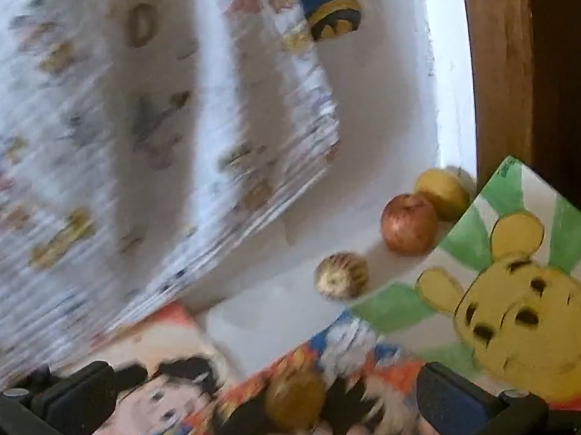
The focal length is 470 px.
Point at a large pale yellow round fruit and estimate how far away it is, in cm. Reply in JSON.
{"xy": [449, 200], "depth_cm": 49.0}
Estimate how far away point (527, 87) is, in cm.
37.4
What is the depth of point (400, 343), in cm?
39.5
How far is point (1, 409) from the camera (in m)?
0.08
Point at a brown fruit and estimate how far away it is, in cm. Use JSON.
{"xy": [408, 225], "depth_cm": 46.9}
